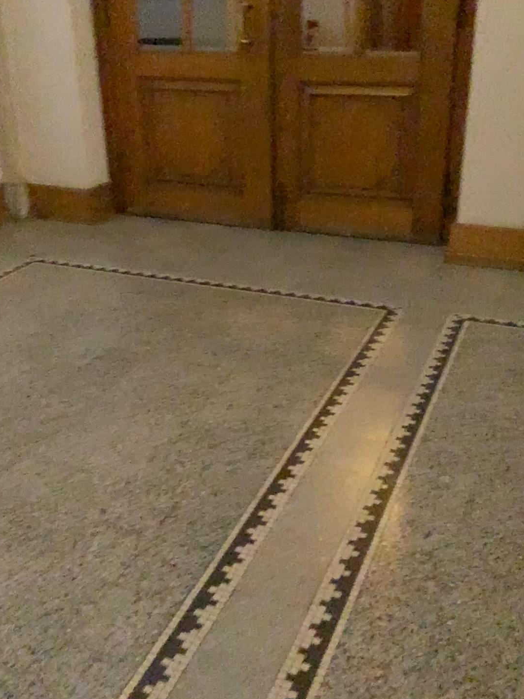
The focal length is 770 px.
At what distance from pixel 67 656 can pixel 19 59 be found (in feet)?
13.0

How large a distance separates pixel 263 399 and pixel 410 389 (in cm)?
56

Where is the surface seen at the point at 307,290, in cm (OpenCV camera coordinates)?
(23, -30, 389)

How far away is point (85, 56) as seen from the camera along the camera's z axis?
4.76 meters

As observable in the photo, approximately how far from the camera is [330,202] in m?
4.62

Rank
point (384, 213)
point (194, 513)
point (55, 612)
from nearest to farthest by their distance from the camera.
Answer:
point (55, 612) → point (194, 513) → point (384, 213)

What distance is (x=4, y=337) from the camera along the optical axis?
135 inches

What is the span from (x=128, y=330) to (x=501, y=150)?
208cm

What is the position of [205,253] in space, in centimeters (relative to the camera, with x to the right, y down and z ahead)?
(-32, -55, 443)

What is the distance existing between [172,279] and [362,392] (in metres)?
1.52

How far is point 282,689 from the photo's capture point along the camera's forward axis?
5.68 feet

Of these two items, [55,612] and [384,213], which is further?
[384,213]

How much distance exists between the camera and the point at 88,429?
8.93 feet

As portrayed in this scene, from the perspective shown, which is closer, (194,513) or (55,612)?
(55,612)

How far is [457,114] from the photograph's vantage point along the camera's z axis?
4151 millimetres

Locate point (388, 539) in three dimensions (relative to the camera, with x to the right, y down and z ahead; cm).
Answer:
(35, 53, 218)

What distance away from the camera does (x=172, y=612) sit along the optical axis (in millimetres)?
1938

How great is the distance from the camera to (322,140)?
14.7ft

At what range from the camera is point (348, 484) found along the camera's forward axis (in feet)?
7.91

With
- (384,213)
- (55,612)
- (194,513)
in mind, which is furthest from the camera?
(384,213)

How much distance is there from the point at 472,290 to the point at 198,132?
2015 millimetres

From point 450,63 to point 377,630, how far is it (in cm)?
318
